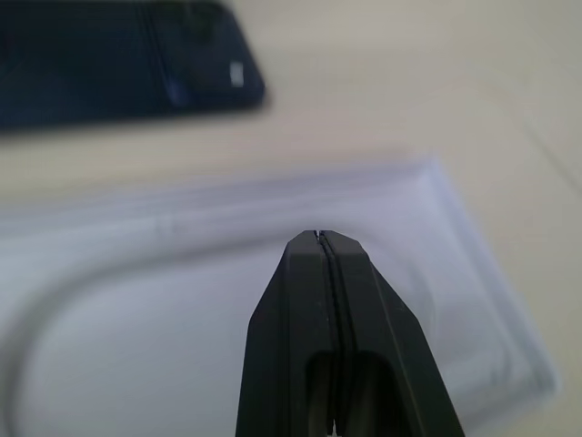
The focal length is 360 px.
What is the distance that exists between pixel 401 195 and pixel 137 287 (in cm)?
9.8

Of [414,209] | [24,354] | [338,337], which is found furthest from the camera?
[414,209]

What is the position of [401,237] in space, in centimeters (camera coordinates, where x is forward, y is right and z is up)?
(13.0, 4.2, -0.7)

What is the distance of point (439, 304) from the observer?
12.1 centimetres

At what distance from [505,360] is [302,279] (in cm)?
9.4

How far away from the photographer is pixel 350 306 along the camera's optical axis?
0.064m

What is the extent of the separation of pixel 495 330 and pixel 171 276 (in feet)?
0.360

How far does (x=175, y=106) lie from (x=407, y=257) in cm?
10.8

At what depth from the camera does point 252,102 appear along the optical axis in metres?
0.157

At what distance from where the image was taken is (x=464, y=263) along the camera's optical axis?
0.131 metres

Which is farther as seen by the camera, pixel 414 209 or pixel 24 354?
pixel 414 209

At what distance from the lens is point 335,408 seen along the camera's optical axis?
0.062m

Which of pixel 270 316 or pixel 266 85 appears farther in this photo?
pixel 266 85

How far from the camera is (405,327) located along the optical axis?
6.3 centimetres

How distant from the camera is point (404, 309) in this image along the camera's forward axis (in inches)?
2.62

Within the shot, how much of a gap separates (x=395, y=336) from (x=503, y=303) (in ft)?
0.301

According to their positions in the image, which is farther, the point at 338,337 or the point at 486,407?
the point at 486,407

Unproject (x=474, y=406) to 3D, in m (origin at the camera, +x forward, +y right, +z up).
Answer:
(0.110, 0.058, -0.059)

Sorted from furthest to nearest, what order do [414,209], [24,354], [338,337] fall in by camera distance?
[414,209] → [24,354] → [338,337]

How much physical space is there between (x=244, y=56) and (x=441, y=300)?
135 mm

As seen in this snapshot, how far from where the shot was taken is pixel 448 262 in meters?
0.129

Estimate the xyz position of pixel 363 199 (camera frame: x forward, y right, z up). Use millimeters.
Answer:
(133, 28, 7)

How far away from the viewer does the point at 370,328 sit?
61 millimetres
